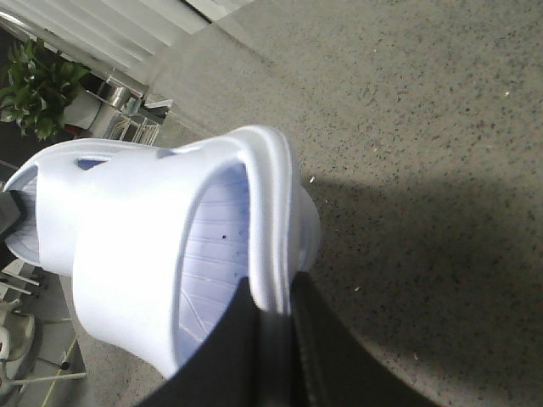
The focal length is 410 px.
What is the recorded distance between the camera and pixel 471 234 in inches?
8.89

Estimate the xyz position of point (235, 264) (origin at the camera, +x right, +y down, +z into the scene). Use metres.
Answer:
(-0.014, 0.025, 0.152)

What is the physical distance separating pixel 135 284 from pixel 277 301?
68 millimetres

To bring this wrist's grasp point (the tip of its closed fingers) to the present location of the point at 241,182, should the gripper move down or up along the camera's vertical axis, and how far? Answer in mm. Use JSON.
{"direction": "up", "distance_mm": 36}

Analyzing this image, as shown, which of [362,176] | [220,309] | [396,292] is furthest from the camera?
[362,176]

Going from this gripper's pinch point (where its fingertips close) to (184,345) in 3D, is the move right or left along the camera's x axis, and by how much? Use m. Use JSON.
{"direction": "left", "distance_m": 0.031}

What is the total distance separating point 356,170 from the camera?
0.317m

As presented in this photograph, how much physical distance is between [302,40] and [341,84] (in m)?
0.134

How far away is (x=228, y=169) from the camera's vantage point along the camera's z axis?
13.6 centimetres

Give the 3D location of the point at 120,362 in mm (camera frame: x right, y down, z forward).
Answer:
(-192, 210, 525)

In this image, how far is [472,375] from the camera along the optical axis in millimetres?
196

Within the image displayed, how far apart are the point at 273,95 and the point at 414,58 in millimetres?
192

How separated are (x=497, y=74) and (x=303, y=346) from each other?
0.247 metres

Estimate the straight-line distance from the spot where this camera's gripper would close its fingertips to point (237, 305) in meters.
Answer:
0.024

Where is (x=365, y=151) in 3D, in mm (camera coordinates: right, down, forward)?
(70, -33, 319)

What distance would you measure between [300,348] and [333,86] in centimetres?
34.7

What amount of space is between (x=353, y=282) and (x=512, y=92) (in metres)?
0.149

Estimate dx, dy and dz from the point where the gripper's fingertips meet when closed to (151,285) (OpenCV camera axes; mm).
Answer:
(-42, -2, 22)

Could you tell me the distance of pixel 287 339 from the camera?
88mm

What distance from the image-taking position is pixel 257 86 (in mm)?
529

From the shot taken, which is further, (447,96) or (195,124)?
(195,124)

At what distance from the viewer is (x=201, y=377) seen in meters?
0.068

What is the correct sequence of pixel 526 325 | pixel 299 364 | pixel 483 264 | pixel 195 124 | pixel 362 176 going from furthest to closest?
1. pixel 195 124
2. pixel 362 176
3. pixel 483 264
4. pixel 526 325
5. pixel 299 364

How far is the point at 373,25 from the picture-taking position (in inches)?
15.31

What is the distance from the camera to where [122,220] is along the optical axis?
0.495ft

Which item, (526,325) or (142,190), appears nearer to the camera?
(142,190)

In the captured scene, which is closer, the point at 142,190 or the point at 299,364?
the point at 299,364
